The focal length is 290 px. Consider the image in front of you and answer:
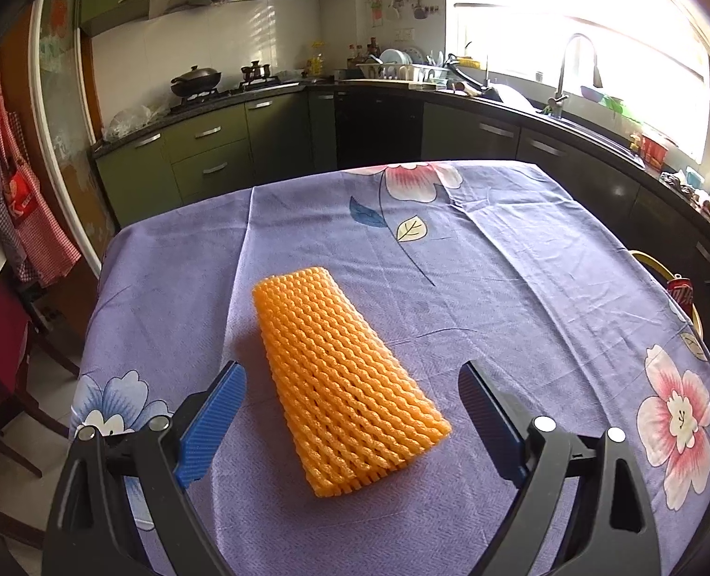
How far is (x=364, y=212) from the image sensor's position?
30.4 centimetres

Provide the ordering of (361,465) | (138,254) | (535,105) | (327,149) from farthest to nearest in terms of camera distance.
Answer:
(327,149), (535,105), (138,254), (361,465)

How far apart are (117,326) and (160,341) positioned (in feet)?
0.192

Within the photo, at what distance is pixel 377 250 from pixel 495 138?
0.802 meters

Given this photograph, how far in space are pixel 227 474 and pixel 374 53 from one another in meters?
2.033

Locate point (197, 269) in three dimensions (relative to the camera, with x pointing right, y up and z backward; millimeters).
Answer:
(-144, 17, -236)

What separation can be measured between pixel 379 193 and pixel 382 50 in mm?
1776

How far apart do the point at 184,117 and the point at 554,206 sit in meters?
1.592

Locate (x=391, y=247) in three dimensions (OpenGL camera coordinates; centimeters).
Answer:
(3.3, 3.6, -25.8)

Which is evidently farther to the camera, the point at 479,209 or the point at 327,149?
the point at 327,149

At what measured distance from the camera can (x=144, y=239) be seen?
0.830ft

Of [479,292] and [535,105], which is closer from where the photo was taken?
[479,292]

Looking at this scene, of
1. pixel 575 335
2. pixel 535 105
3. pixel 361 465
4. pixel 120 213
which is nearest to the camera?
pixel 361 465

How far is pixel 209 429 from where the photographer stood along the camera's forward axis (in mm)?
78

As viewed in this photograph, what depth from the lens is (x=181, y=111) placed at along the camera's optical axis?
113.5 centimetres

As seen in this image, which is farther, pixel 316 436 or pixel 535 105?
pixel 535 105

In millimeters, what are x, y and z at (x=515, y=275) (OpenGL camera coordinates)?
(144, 11, -229)

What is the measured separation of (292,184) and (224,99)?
1.404 meters

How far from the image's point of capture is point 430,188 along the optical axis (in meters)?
0.333

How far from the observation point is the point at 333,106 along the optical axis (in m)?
1.310

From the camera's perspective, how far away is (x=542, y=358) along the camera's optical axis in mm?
167

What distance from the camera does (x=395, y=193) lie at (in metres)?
0.325

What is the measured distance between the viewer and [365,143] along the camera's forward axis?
4.179 ft
